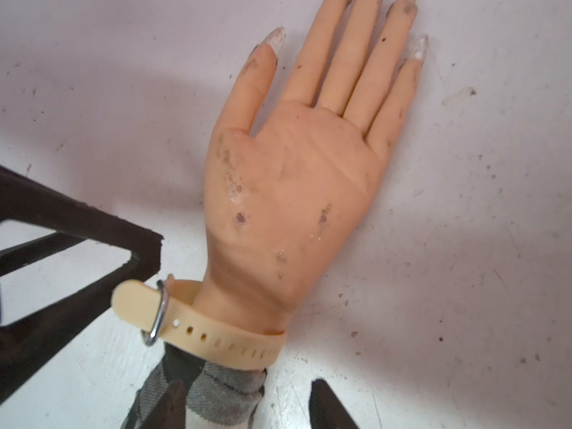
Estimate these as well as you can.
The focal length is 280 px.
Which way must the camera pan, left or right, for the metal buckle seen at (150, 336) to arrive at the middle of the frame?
Left

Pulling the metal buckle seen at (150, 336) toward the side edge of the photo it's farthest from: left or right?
Right

